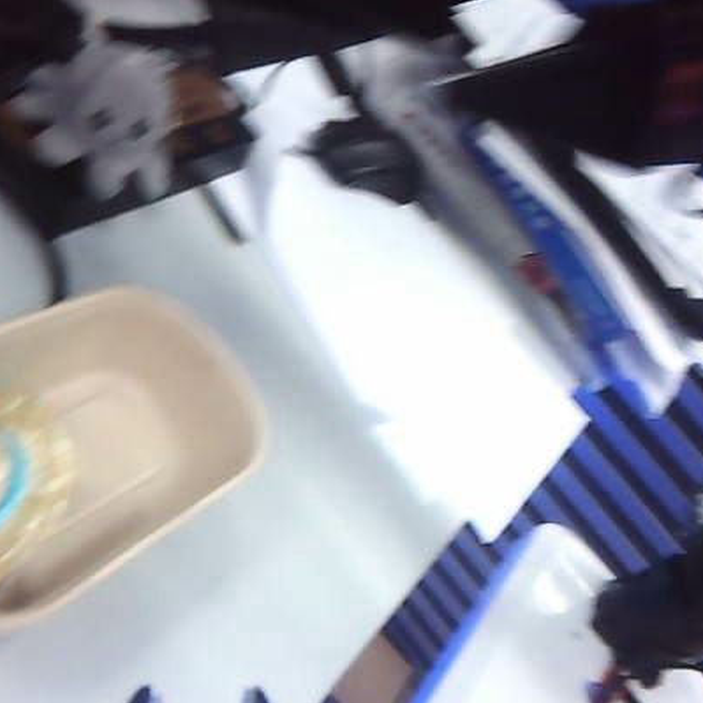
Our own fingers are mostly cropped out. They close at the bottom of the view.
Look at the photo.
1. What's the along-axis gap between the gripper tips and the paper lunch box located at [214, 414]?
Measured along the approach axis, the fingertips are short of the paper lunch box located at [214, 414] by 0.269 meters.
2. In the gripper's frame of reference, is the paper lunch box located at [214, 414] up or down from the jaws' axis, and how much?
The up/down move of the end effector in its own frame that lines it up with the paper lunch box located at [214, 414] is 0.125 meters down.
